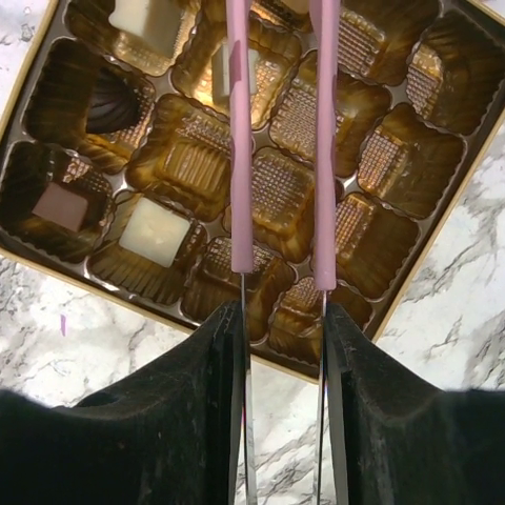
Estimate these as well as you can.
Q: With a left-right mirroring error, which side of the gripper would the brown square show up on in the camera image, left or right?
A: Right
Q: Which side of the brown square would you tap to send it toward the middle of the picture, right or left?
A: Left
